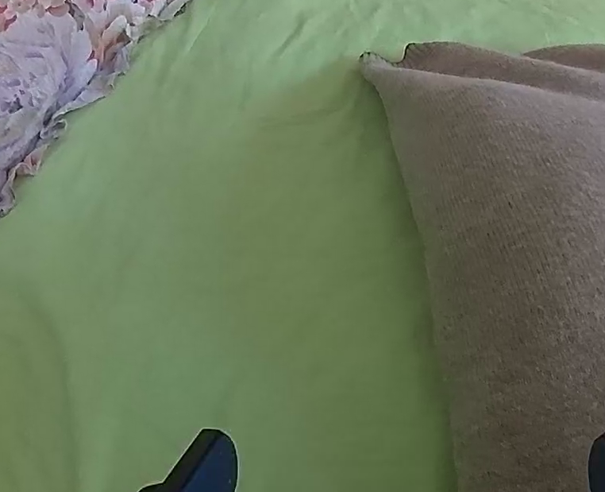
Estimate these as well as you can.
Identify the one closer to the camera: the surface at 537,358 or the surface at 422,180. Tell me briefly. The surface at 537,358 is closer to the camera.
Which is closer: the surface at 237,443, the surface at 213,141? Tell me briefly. The surface at 237,443 is closer.
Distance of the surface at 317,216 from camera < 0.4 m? Yes
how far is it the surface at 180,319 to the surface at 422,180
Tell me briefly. Roughly 0.131 m.
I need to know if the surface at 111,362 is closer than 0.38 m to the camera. Yes
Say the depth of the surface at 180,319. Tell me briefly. The surface at 180,319 sits about 0.235 m away.
